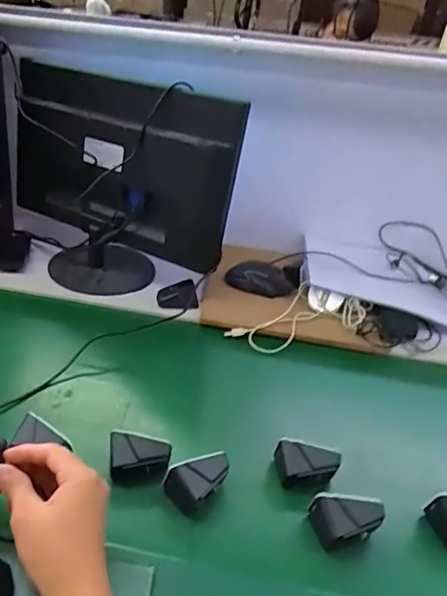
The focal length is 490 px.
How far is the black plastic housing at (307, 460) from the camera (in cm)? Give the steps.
Edge pixels: (273, 461), (341, 461)
True span ≈ 7.5 cm
Span in pixels = 341 - 273 = 68 px
Depth = focal length × true span / span in pixels = 490 × 7.5 / 68 = 54.0 cm
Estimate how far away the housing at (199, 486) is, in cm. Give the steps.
Edge pixels: (172, 502), (223, 451)
True span ≈ 7.5 cm
Span in pixels = √((223 - 172)² + (502 - 451)²) = 72 px
Depth = focal length × true span / span in pixels = 490 × 7.5 / 72 = 51.0 cm
